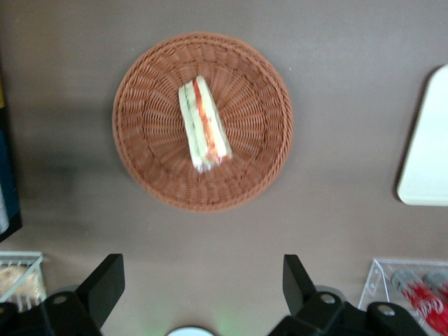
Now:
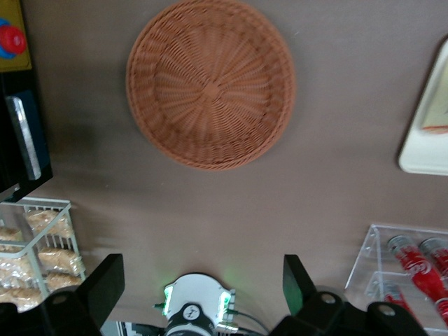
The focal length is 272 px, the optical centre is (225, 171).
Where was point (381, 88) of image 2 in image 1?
[375, 121]
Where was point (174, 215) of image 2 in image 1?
[164, 262]
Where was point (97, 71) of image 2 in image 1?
[79, 109]
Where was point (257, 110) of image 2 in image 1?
[253, 147]
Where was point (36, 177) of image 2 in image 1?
[3, 228]
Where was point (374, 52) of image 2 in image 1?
[366, 86]
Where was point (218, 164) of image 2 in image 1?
[213, 205]
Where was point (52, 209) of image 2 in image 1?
[20, 265]
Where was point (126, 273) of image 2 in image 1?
[106, 333]
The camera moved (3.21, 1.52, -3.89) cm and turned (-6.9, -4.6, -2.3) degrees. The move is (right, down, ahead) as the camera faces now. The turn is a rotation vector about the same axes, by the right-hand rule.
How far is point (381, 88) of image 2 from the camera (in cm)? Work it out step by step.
Same point in image 1: (375, 121)
Lens distortion: small
With the camera's turn undone = (375, 121) rotated by (6.9, 4.6, 2.3) degrees = (413, 90)
Parallax in x = 413 - 381 = 32 px
Pixels from centre = 413 - 225 = 188 px
Depth = (focal length * move right - pixels from centre * move ahead) / parallax = (272 * 3.21 - 188 * (-3.89)) / 32 = (873.12 - (-731.32)) / 32 = 1604.44 / 32 = 50.1 cm
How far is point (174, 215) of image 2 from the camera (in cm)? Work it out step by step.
Same point in image 1: (164, 262)
Lens distortion: small
With the camera's turn undone = (164, 262) rotated by (6.9, 4.6, 2.3) degrees = (185, 224)
Parallax in x = 185 - 174 = 11 px
Pixels from centre = 185 - 225 = -40 px
Depth = (focal length * move right - pixels from centre * move ahead) / parallax = (272 * 3.21 - (-40) * (-3.89)) / 11 = (873.12 - 155.6) / 11 = 717.52 / 11 = 65.2 cm
